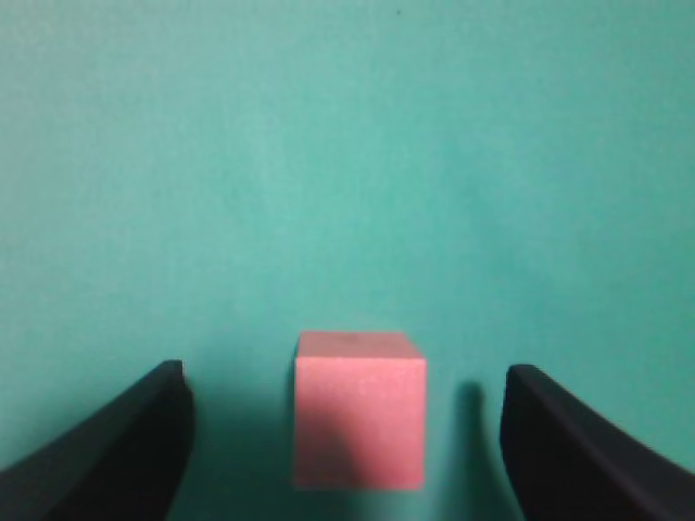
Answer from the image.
3D dist the ninth cube @ (358, 409) to the spot at pixel (346, 365) ... 11 mm
the ninth cube @ (358, 409) or the spot at pixel (116, 68) farther away ... the spot at pixel (116, 68)
camera range to the spot at pixel (532, 49) ... 151 mm
front-most of the spot at pixel (198, 330), the spot at pixel (346, 365) ... the spot at pixel (346, 365)
estimated depth of the spot at pixel (35, 55) ... 143 mm
estimated depth of the spot at pixel (465, 159) ... 150 mm
the spot at pixel (391, 312) depth from viewpoint ... 150 mm
